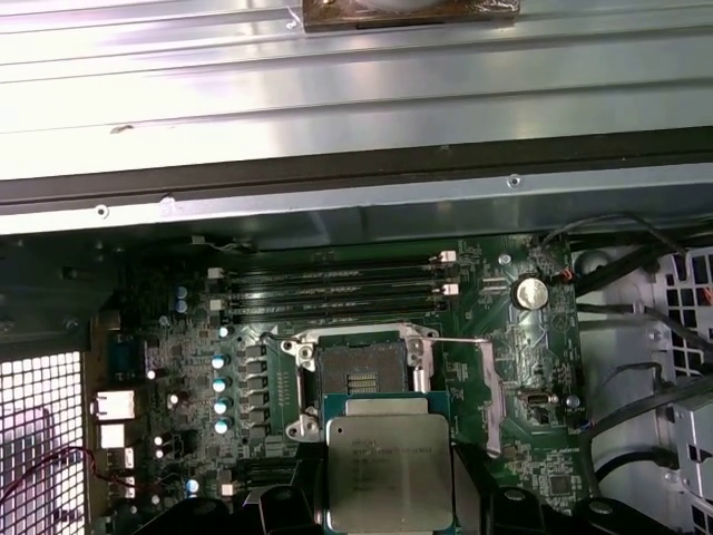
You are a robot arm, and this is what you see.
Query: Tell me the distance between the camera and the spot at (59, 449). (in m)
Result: 0.238
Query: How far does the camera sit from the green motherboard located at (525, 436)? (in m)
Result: 0.281
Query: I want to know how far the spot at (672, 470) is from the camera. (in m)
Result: 0.282
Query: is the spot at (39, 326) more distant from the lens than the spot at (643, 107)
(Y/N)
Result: N
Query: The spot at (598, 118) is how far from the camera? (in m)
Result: 0.313
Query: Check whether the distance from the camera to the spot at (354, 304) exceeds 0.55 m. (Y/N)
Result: N
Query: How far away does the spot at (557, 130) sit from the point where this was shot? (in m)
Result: 0.313
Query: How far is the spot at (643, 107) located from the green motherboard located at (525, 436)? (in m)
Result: 0.246
